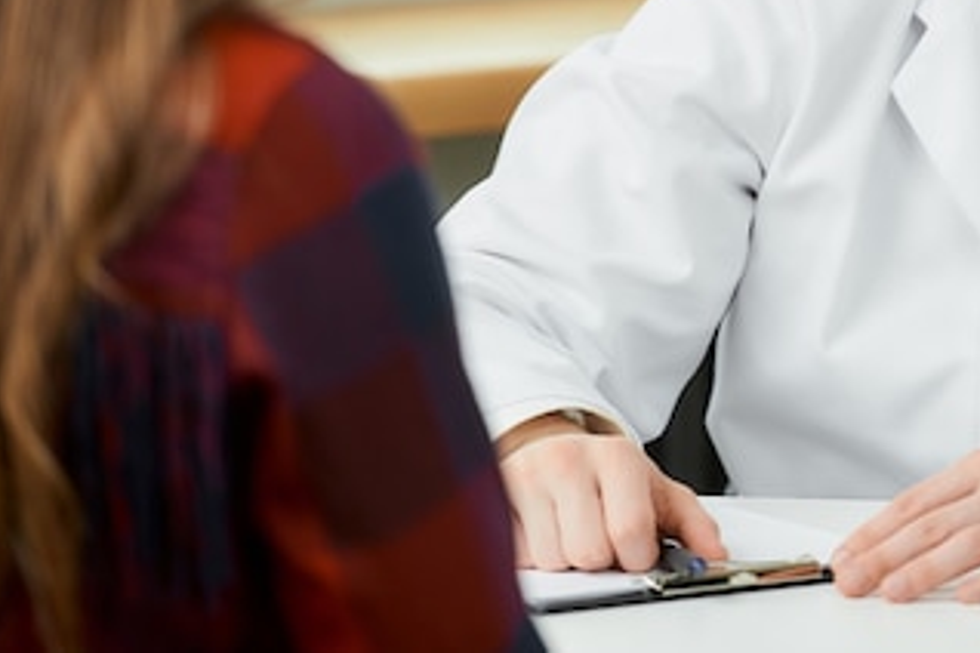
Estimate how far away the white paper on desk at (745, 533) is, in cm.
202.3
